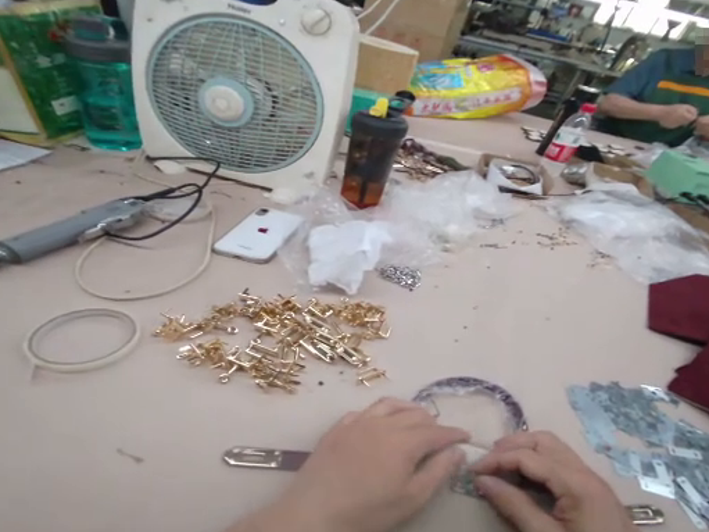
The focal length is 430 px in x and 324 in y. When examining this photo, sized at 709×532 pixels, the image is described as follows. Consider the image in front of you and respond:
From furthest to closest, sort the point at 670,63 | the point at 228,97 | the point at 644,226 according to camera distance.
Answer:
the point at 670,63
the point at 644,226
the point at 228,97

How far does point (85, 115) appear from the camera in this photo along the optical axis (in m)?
0.75

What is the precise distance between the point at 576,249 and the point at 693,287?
19.9 centimetres

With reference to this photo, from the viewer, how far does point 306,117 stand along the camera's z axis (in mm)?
643

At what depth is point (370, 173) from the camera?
0.69 metres

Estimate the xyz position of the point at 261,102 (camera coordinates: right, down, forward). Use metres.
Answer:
(-0.130, -0.312, 0.635)

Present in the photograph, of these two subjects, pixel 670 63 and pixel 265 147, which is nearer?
pixel 265 147

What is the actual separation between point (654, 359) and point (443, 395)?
0.32m

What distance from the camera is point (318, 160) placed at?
0.68 m

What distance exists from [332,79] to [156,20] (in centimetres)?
25.4

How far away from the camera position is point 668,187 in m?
0.95

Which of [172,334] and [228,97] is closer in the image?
[172,334]

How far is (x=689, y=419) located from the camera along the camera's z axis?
448 mm

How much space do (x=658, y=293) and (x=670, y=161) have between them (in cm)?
57.3

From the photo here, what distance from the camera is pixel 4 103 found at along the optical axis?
0.68 meters

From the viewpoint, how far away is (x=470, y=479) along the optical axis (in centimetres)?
32.8

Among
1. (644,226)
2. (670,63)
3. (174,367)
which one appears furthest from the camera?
(670,63)

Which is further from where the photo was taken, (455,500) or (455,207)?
(455,207)

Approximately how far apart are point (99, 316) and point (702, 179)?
114.5 centimetres

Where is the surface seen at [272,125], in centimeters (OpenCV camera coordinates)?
(-12.0, -28.1, 66.2)

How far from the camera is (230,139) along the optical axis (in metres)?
0.69

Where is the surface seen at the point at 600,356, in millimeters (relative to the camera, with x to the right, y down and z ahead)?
(309, 150, 517)

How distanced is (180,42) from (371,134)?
303 mm
